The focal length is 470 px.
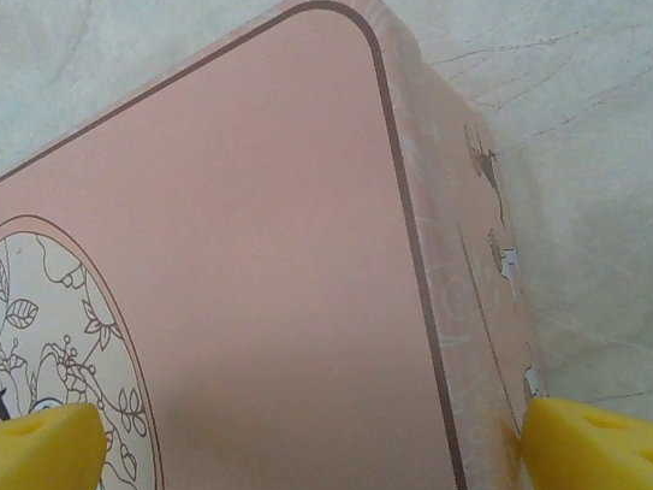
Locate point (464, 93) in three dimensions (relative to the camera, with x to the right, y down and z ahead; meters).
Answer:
(0.044, -0.048, 0.151)

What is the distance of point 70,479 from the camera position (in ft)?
0.27

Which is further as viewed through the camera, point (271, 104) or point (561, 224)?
point (561, 224)

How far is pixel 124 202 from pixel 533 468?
0.10 m

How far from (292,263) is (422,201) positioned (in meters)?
0.02

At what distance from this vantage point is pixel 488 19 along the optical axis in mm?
148

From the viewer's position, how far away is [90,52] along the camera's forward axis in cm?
25.0

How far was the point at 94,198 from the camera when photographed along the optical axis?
0.356 feet

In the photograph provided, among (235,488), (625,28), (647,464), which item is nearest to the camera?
(647,464)

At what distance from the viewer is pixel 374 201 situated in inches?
2.89

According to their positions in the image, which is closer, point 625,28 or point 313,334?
point 313,334

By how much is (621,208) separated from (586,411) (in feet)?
0.23

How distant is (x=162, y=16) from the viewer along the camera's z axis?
0.724 feet

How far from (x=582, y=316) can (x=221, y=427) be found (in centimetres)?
10.4

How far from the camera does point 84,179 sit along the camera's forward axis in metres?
0.11

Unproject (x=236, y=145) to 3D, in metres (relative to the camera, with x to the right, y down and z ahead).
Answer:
(-0.017, -0.018, 0.087)

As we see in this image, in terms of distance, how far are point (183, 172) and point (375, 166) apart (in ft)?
0.14

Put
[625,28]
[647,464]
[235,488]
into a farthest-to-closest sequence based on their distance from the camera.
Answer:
[625,28], [235,488], [647,464]

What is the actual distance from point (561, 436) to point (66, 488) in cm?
8.6

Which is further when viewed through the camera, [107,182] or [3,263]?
[3,263]

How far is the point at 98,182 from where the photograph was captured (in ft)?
0.35

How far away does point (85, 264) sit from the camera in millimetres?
110

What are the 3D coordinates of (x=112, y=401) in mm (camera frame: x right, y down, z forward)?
(-49, 36, 106)
